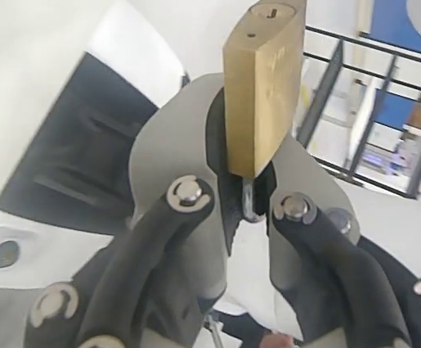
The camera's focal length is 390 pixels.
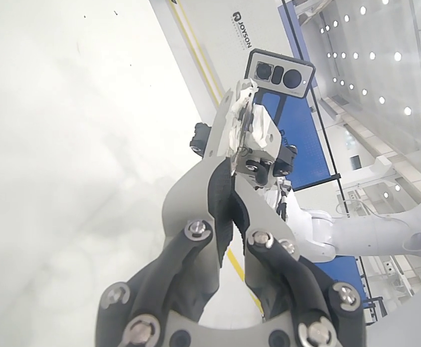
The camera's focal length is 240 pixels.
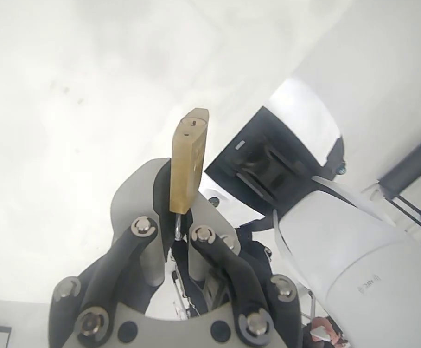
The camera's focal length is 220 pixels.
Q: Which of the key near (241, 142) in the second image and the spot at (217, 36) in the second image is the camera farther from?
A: The spot at (217, 36) in the second image.
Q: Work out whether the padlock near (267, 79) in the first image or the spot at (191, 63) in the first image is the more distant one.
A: The spot at (191, 63) in the first image.
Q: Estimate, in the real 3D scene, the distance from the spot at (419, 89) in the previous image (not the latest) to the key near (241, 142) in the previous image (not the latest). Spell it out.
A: Six hundred seventy-four centimetres.
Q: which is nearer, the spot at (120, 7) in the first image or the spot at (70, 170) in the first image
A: The spot at (120, 7) in the first image.
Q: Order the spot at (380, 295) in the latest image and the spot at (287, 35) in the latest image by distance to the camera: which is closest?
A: The spot at (287, 35) in the latest image.
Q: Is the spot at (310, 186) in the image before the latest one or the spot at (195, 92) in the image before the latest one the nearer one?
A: The spot at (195, 92) in the image before the latest one.
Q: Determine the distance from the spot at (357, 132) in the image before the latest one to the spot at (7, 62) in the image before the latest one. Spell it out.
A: Eight hundred nine centimetres.
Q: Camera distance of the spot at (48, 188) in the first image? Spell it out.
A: Eighty-nine centimetres.
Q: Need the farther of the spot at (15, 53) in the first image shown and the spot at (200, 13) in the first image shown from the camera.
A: The spot at (200, 13) in the first image shown.
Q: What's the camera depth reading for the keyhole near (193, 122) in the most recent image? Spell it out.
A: Ten centimetres.
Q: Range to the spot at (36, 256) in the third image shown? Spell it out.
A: Thirty-three centimetres.
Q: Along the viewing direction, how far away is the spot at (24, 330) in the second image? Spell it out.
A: Twenty centimetres.
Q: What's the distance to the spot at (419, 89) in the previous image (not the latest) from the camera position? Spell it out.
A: Four hundred seventy centimetres.
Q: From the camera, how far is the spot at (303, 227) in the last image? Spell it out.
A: Fifty-four centimetres.
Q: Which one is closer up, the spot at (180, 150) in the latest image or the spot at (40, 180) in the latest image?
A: The spot at (180, 150) in the latest image.
